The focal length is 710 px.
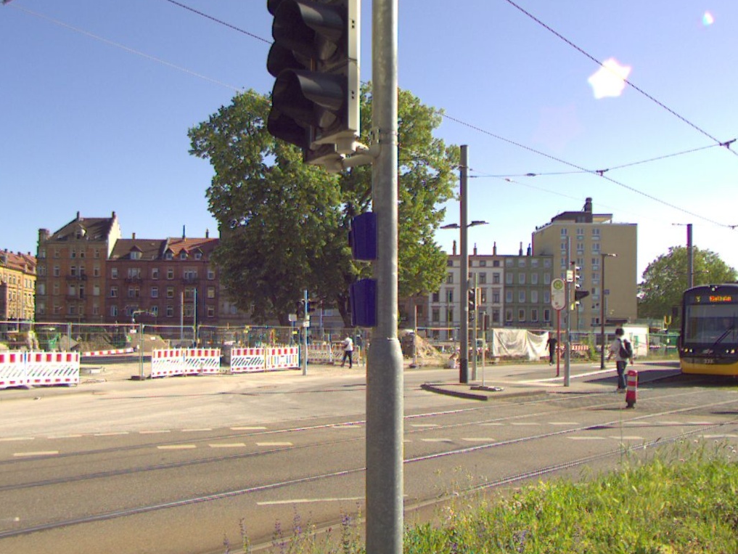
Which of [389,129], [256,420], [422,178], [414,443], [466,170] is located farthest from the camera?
[422,178]

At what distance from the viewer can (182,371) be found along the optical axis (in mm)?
27338

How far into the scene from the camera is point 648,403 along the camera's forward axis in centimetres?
1628

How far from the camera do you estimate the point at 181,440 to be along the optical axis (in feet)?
30.6

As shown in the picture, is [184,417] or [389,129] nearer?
[389,129]

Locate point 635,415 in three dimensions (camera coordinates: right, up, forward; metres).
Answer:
(4.88, -2.48, 13.82)

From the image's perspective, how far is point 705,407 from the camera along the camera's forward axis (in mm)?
15642

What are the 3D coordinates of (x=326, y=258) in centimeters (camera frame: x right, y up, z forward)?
(-321, 131, 5316)

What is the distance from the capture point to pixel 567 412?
14077 millimetres

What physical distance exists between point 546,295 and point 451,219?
647cm

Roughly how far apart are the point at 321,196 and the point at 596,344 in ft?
74.8

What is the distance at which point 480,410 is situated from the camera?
14123 millimetres

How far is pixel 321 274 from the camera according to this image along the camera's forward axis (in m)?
52.7

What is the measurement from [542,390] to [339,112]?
17.5 metres

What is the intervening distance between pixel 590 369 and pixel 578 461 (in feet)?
65.1

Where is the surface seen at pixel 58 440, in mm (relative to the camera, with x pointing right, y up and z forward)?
(-4251, -2140, 9266)

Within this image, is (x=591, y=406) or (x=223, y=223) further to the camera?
(x=223, y=223)

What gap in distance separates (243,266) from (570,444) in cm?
4300

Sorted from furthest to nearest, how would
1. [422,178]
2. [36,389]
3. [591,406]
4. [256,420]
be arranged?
[422,178] → [36,389] → [591,406] → [256,420]

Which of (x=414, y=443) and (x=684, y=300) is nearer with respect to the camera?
(x=414, y=443)

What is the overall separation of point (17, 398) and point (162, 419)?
6809mm

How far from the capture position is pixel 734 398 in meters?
18.1

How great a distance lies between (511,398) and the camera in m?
16.7
